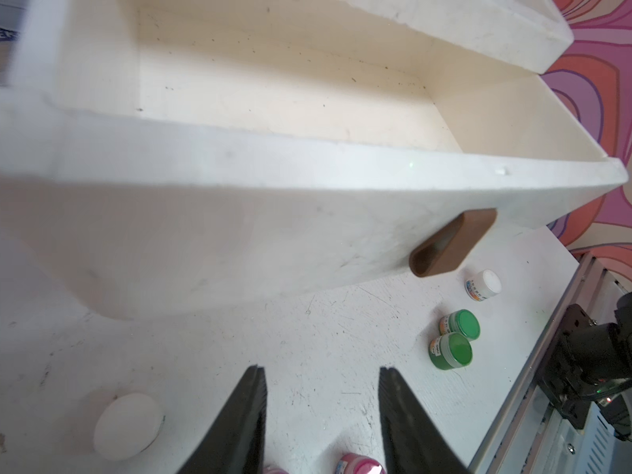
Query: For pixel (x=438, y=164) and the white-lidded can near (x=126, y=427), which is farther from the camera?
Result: The white-lidded can near (x=126, y=427).
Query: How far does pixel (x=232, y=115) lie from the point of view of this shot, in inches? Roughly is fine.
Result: 6 inches.
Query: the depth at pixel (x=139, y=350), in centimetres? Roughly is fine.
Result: Looks like 22 centimetres.
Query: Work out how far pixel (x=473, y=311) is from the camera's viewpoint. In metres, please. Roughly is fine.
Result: The camera is 0.35 metres from pixel (x=473, y=311).
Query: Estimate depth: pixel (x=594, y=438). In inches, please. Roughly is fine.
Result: About 13 inches.
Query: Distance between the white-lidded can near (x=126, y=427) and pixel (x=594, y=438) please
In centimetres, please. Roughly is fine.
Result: Roughly 51 centimetres in a straight line.
